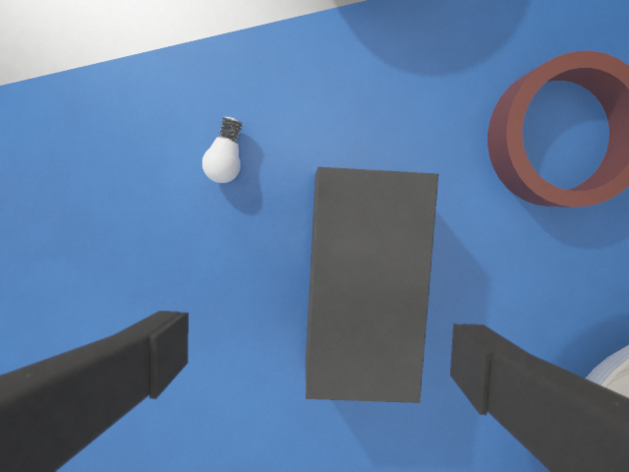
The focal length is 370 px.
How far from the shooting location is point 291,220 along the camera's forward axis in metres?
0.256

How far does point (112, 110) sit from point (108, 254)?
9.6 cm

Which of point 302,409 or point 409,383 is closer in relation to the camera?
point 409,383

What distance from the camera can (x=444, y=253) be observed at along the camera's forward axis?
261 mm

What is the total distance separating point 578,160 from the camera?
258 mm

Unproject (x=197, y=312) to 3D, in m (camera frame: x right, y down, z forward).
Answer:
(-0.082, 0.053, 0.259)

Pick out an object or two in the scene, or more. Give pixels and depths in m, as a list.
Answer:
- box (369,284): 0.206 m
- bulb (224,152): 0.229 m

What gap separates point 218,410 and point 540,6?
1.170 feet

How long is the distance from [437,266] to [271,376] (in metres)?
0.142

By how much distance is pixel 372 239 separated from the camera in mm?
204

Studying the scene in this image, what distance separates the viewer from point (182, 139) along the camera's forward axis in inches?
9.78

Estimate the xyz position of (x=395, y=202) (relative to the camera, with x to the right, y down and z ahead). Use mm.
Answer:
(44, -19, 202)

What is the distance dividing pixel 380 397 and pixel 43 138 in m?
0.271

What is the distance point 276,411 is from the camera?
0.268 meters

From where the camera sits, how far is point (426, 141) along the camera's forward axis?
0.832 ft

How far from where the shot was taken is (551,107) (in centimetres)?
25.4
